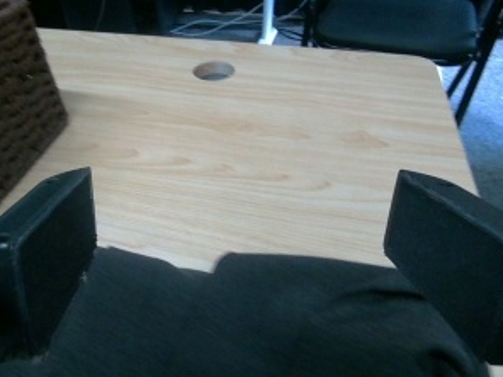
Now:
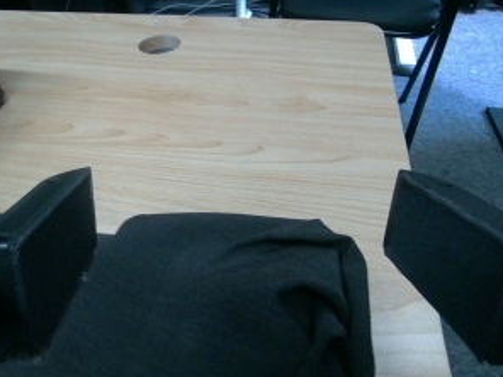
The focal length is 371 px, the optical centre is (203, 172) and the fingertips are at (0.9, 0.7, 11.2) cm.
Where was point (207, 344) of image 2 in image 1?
out of view
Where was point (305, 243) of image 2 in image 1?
[410, 296]
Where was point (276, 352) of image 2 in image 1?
out of view
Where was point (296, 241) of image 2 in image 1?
[401, 294]
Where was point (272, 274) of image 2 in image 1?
[398, 333]
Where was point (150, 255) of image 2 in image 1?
[246, 295]
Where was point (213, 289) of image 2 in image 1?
[332, 342]
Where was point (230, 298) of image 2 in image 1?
[358, 354]
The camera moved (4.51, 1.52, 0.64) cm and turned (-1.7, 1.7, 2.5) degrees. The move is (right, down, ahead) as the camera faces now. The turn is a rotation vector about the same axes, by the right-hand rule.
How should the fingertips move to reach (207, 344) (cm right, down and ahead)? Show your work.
Match in image 1: out of view, so can't triangulate
Depth by eye ≈ 14.0 cm
Right of the camera = (x - centre x) * depth / focal length = (207 - 203) * 14.0 / 371 = 0.2 cm
Down from the camera = (y - centre y) * depth / focal length = (344 - 172) * 14.0 / 371 = 6.5 cm
From the fingertips = (right, down, depth) - fingertips = (0.2, 6.5, 14.0) - (0.9, 0.7, 11.2) = (-0.7, 5.8, 2.8) cm
Is that point where the fingertips would close? no
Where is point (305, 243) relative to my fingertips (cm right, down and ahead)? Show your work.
Match in image 1: (410, 296)
Lens distortion: small
Corrected for the turn = (410, 296) rotated by (1.7, -1.7, -2.5) degrees = (399, 273)
Disparity in x = 399 - 305 = 94 px
Pixels from centre = 399 - 203 = 196 px
Depth = (focal length * move right - pixels from centre * move ahead) / disparity = (371 * 4.51 - 196 * 0.64) / 94 = (1673.21 - 125.44) / 94 = 1547.77 / 94 = 16.5 cm
Right of the camera = (x - centre x) * depth / focal length = (305 - 203) * 16.5 / 371 = 4.5 cm
Down from the camera = (y - centre y) * depth / focal length = (243 - 172) * 16.5 / 371 = 3.2 cm
From the fingertips = (right, down, depth) - fingertips = (4.5, 3.2, 16.5) - (0.9, 0.7, 11.2) = (3.6, 2.5, 5.3) cm
Is that point where the fingertips would close? no
